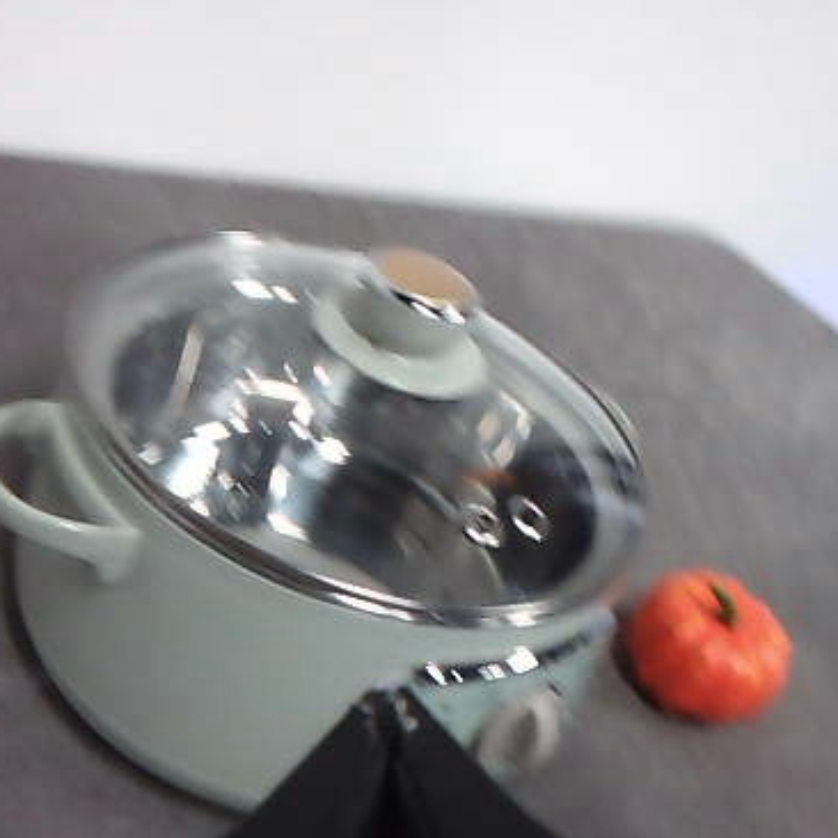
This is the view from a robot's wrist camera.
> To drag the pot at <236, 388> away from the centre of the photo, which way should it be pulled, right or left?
left
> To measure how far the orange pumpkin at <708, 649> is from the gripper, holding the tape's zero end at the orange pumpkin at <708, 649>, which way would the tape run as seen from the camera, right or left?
left
